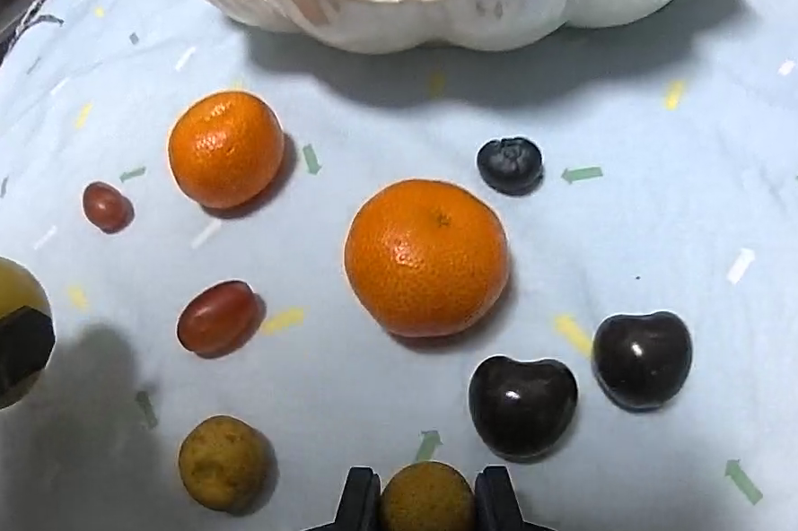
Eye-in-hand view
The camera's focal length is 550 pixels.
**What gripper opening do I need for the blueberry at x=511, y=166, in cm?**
2.2 centimetres

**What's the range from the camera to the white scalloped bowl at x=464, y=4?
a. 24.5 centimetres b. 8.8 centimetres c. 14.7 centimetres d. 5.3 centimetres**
c.

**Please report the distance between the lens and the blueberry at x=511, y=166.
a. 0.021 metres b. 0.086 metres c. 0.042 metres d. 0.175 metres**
d.

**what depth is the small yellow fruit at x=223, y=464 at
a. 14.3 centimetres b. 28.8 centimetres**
a.

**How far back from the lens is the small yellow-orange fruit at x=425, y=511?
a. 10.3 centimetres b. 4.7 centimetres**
a.

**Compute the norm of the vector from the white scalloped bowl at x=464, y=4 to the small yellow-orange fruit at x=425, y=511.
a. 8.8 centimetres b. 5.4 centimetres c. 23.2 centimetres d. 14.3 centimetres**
d.

